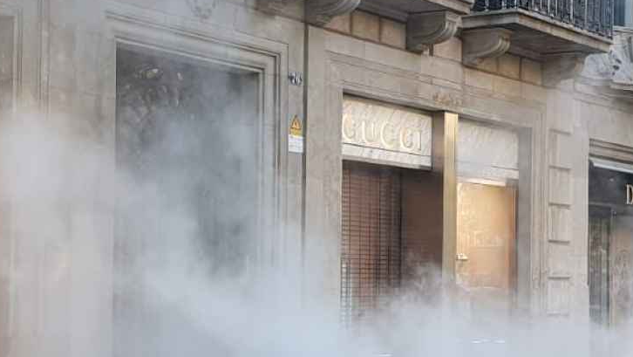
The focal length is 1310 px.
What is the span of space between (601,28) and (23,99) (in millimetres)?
8408

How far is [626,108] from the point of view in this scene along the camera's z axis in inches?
719

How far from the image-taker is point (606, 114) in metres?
17.9

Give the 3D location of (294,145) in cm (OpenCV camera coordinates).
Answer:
(-21, -32, 1280)

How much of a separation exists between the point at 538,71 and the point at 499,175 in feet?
4.86

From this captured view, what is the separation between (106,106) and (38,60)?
771 mm

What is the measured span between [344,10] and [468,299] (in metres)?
4.32

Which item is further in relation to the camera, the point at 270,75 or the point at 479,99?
the point at 479,99

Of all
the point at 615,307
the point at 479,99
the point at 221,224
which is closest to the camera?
the point at 221,224

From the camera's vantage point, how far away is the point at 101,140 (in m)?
10.9

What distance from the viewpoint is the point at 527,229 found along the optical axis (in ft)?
52.9

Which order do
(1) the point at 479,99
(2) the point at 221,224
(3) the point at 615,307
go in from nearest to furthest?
(2) the point at 221,224 → (1) the point at 479,99 → (3) the point at 615,307

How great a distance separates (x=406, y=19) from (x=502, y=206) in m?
3.21

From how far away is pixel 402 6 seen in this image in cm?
1373

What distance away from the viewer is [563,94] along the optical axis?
663 inches

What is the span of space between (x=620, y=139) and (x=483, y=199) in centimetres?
324

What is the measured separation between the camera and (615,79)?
57.7ft

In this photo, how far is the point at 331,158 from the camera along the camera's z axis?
13.2 m

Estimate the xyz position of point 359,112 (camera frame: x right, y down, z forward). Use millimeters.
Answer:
(465, -706, 13970)

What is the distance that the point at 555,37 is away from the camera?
1523cm

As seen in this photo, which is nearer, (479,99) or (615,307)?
(479,99)

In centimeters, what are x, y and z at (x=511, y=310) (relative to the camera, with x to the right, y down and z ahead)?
(240, 162, 1590)
